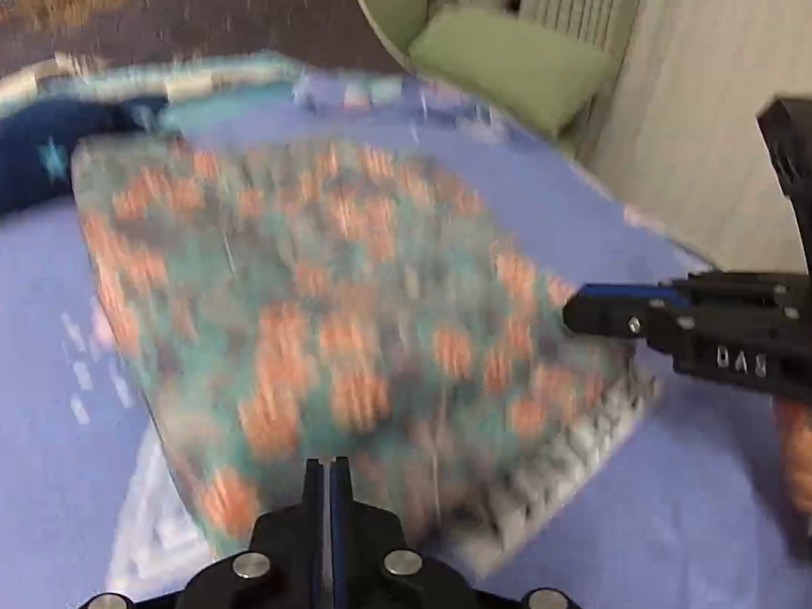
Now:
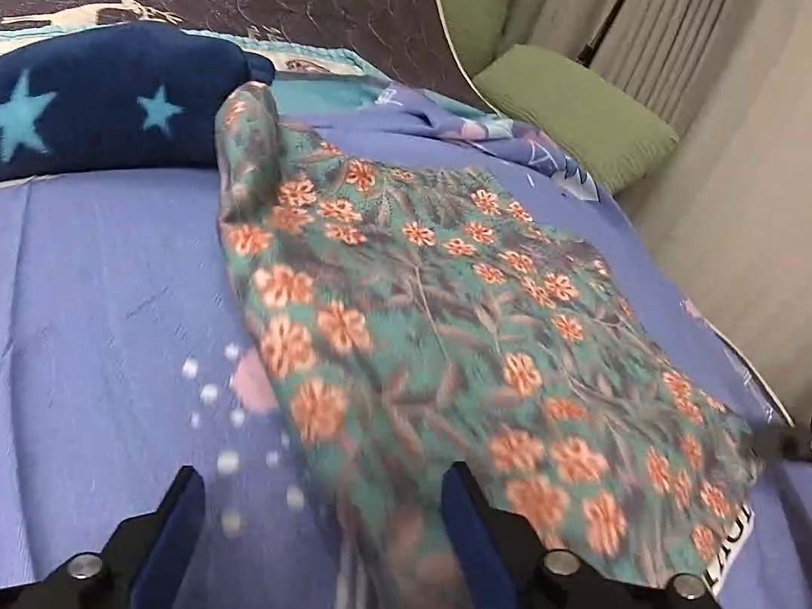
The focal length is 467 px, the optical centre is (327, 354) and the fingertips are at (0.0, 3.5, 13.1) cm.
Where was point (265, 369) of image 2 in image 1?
[106, 317]
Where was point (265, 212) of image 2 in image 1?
[107, 210]
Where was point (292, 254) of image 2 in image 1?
[121, 233]
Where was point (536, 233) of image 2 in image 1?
[375, 174]
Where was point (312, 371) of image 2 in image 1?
[122, 308]
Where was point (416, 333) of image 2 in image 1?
[210, 265]
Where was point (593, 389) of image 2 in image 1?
[393, 285]
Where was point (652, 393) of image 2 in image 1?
[477, 285]
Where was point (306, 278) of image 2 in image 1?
[126, 246]
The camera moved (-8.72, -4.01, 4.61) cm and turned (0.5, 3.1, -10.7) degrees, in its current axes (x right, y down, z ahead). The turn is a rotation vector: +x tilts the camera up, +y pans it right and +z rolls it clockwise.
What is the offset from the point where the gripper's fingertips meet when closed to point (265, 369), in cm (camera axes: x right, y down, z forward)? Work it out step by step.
Match in image 1: (106, 317)
Lens distortion: too large to triangulate
Estimated depth ~ 15.6 cm
Right of the camera = (x - centre x) * depth / focal length = (265 - 327) * 15.6 / 467 = -2.1 cm
Down from the camera = (y - centre y) * depth / focal length = (369 - 354) * 15.6 / 467 = 0.5 cm
Offset = (right, down, depth) - fingertips = (-2.1, 0.5, 15.6) - (0.0, 3.5, 13.1) = (-2.1, -3.0, 2.5) cm
If I closed now, would that point be between the fingertips? no
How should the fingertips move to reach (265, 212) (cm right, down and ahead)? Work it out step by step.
Match in image 1: (107, 210)
Lens distortion: too large to triangulate
Estimated depth ~ 19.9 cm
Right of the camera ~ -2.7 cm
Down from the camera ~ -6.3 cm
Offset = (right, down, depth) - fingertips = (-2.7, -6.3, 19.9) - (0.0, 3.5, 13.1) = (-2.7, -9.8, 6.8) cm
If I closed now, would that point be between the fingertips? no
